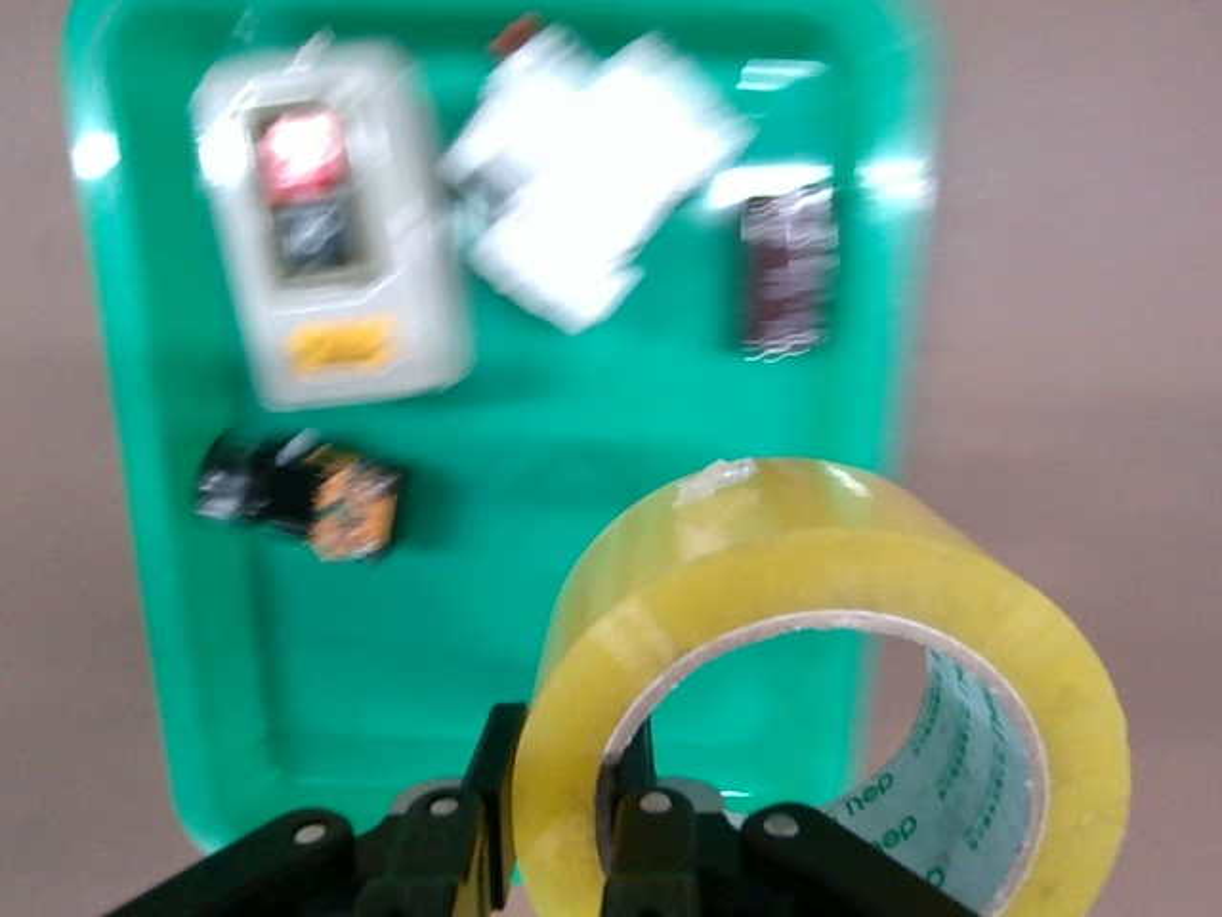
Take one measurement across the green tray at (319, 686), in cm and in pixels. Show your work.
Real span ~ 26.4 cm
Edge pixels: (119, 424), (900, 424)
Span in the image = 900 - 119 = 781 px
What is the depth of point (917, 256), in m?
0.258
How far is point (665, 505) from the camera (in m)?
0.149
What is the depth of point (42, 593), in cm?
29.8
